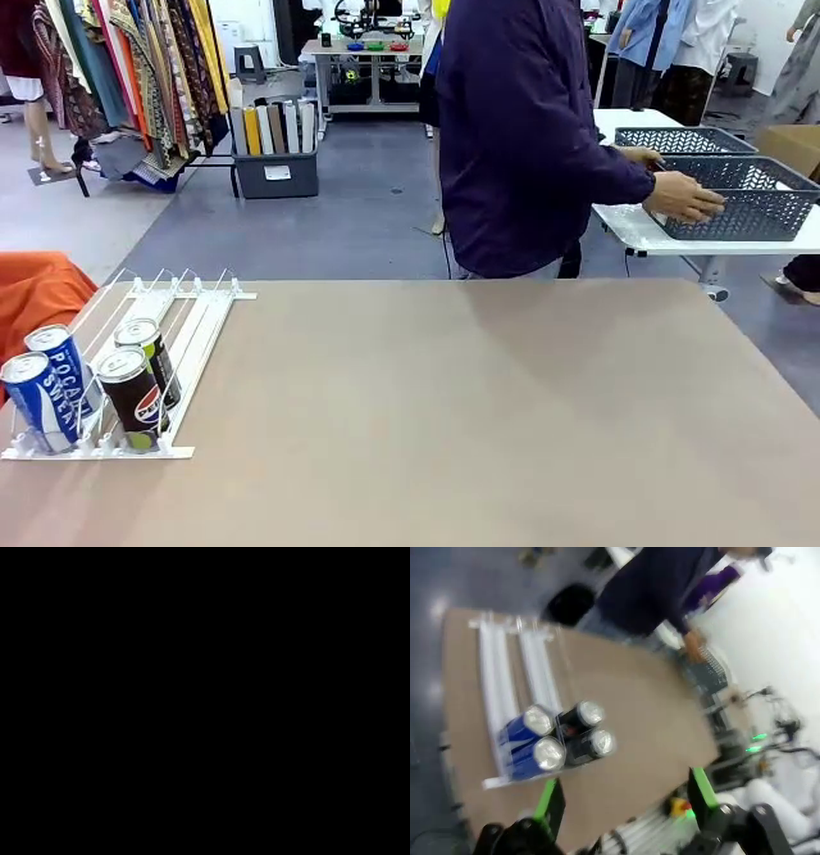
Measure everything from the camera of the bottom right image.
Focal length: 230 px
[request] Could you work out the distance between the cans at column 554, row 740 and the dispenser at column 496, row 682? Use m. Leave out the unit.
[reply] 0.23
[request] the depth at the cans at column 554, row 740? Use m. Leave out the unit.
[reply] 0.35
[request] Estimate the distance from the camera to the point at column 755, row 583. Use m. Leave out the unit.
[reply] 3.51
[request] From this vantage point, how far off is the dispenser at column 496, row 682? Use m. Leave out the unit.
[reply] 0.46
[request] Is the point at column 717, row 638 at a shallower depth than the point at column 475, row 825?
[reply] No
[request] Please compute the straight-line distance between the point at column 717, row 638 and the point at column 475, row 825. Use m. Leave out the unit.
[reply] 4.72
